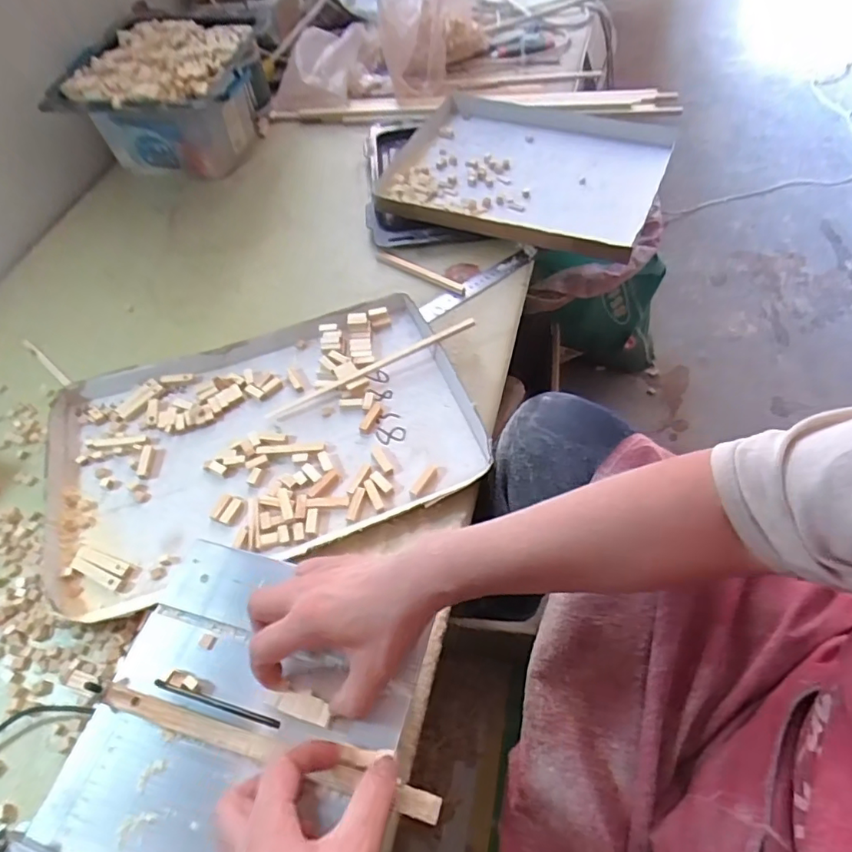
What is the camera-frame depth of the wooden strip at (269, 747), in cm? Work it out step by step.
Edge pixels: (107, 690), (440, 813)
Real size across the line of sight ~ 24.8 cm
Size in the image = sqrt((440 - 107)**2 + (813 - 690)**2) = 355 px
Focal length ~ 550 px
Depth = focal length * real size / size in the image = 550 * 24.8 / 355 = 38.4 cm
